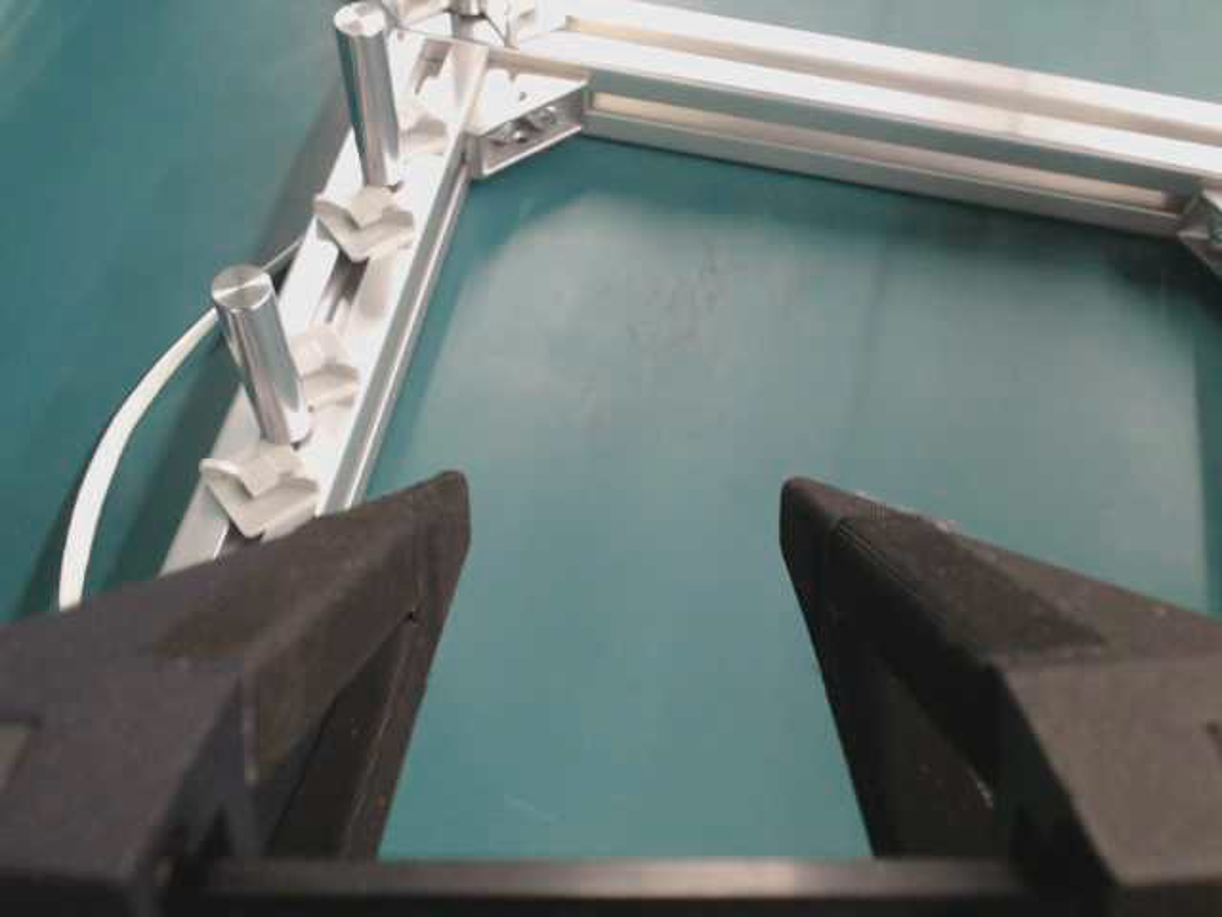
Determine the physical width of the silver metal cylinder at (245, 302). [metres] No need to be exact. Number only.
0.01
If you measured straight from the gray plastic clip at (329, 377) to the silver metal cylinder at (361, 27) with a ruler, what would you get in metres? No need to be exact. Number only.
0.08
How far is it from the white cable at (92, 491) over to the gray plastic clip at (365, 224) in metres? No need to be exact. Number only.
0.09
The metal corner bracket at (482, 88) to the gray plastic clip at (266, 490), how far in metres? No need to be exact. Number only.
0.15
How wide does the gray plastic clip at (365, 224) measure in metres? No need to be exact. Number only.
0.02
